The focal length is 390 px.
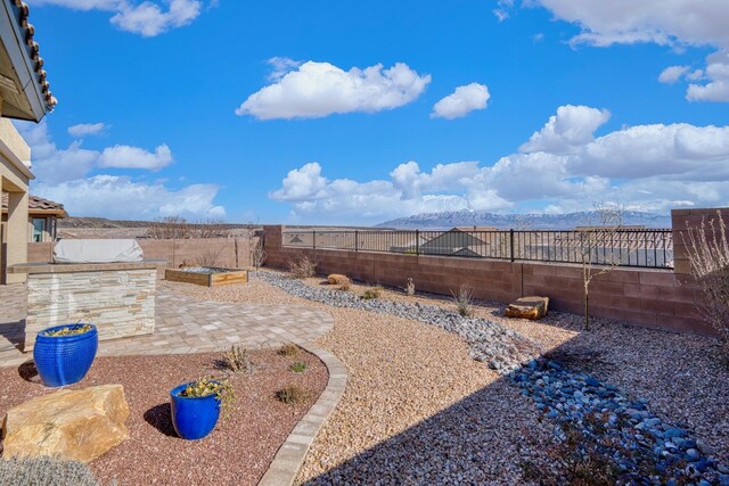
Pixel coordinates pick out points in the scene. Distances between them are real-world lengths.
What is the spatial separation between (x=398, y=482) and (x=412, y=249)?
9282mm

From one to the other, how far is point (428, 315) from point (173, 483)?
234 inches

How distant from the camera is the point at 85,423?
2943mm

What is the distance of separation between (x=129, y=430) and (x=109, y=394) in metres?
0.36

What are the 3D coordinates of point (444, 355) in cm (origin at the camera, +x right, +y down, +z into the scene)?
(115, 162, 554)

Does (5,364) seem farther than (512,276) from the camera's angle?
No

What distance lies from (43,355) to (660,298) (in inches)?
350

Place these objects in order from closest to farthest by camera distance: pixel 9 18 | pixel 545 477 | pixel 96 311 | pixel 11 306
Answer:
1. pixel 545 477
2. pixel 9 18
3. pixel 96 311
4. pixel 11 306

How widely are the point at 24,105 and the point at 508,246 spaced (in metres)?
9.41

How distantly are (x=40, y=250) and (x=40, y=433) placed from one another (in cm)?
1303

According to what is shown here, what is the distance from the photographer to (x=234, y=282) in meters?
12.5

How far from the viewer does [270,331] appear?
6.72m

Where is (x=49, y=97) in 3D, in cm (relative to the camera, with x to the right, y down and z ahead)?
(-452, -209, 555)

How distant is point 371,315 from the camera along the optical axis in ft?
26.7

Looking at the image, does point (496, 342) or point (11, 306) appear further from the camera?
point (11, 306)

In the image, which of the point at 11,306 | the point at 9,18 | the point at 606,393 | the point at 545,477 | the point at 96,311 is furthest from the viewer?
the point at 11,306

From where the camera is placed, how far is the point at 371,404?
13.3 ft

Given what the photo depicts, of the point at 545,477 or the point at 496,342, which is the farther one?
the point at 496,342

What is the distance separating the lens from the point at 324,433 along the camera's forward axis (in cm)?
350

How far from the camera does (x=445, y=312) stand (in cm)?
834

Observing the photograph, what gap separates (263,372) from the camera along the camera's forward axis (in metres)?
4.77

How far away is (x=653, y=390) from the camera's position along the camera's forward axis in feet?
14.8

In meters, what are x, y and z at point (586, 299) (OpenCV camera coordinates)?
(4.10, 1.05, 7.15)
